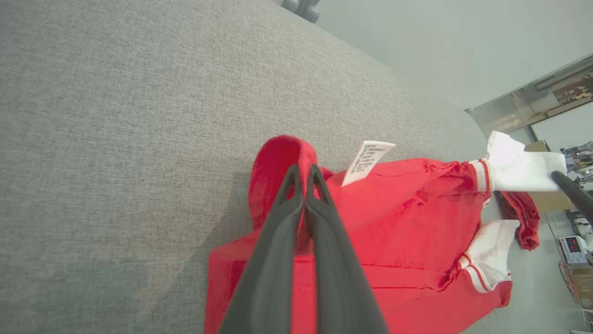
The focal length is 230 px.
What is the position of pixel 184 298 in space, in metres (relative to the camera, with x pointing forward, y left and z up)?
(0.131, 0.067, -0.084)

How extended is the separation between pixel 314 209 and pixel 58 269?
136 mm

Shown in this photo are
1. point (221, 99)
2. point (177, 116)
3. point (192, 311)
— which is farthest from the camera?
point (221, 99)

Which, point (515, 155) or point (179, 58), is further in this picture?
point (515, 155)

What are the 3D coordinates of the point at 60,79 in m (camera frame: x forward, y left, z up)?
(0.133, 0.148, 0.050)

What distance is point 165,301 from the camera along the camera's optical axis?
12.6 centimetres

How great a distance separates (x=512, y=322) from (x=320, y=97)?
0.487 metres

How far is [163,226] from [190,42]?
15.2 cm

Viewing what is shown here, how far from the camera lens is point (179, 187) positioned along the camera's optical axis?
148mm

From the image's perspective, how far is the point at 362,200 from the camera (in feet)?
0.523

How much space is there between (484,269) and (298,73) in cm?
33.8

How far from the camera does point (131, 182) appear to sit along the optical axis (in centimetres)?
13.5

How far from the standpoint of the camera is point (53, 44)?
0.137m

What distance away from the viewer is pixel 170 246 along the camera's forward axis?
0.135 meters

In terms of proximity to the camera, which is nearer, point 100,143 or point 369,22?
point 100,143

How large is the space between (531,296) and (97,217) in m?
0.693

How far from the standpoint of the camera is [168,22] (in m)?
0.188

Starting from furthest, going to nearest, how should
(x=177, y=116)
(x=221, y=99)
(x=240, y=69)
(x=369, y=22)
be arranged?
(x=369, y=22) > (x=240, y=69) > (x=221, y=99) > (x=177, y=116)

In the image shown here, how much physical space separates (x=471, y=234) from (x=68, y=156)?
1.475 ft

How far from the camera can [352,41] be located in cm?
68.3

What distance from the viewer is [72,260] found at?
11.1 centimetres

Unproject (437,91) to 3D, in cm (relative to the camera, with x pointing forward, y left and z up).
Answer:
(91.9, -58.3, 27.9)
